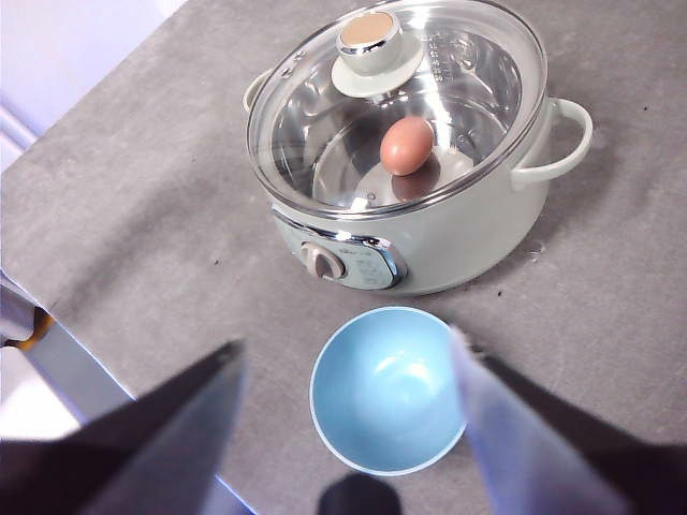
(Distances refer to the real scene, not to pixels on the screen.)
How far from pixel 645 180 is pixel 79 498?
0.479 meters

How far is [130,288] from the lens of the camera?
0.551 m

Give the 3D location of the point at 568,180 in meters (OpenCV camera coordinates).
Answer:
(0.200, -0.070, 0.451)

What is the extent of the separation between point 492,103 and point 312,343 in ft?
0.880

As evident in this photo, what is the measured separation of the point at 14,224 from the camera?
0.682 meters

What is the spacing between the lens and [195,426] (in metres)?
0.096

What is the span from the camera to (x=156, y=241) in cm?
57.9

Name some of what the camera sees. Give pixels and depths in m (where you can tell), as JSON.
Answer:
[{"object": "clear glass lid", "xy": [321, 141]}, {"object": "brown egg", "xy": [409, 145], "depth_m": 0.418}]

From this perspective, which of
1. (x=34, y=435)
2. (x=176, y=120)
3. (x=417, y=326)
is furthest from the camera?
(x=176, y=120)

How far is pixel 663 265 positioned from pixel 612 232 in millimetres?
47

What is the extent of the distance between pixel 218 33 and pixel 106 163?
0.937 feet

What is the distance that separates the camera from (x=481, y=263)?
385 mm

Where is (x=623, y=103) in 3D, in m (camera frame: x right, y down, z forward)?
(0.266, -0.150, 0.478)

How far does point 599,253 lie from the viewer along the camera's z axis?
40.6 cm

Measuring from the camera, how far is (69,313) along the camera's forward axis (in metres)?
0.558

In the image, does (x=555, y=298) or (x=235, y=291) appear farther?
(x=235, y=291)

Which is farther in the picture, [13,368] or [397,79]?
[13,368]

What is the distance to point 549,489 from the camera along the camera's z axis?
0.278 ft
